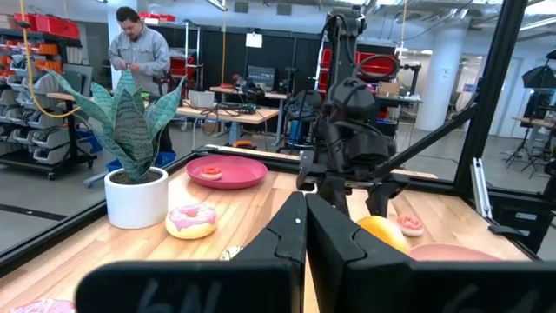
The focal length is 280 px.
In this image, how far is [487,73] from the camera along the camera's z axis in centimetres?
64.3

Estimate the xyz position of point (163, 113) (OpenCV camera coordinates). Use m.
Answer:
(-0.193, -0.076, 0.466)

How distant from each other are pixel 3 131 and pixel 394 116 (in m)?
4.288

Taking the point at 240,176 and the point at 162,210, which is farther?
the point at 240,176

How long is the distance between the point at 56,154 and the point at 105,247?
3036 millimetres

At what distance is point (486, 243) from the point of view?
19.99 inches

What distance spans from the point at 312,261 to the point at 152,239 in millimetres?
405

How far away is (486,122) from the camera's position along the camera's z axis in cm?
66.0

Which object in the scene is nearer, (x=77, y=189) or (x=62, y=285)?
(x=62, y=285)

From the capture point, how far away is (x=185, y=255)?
0.400 metres

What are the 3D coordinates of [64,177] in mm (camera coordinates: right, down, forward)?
(-2112, 180, 2729)

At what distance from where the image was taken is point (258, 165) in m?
0.736

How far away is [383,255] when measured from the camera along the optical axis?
0.060 metres

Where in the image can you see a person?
[139,52]

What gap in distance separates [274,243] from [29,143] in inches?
139.30

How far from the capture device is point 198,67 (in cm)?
391.7

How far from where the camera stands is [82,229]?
43.5 cm

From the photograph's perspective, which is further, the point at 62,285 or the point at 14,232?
the point at 14,232
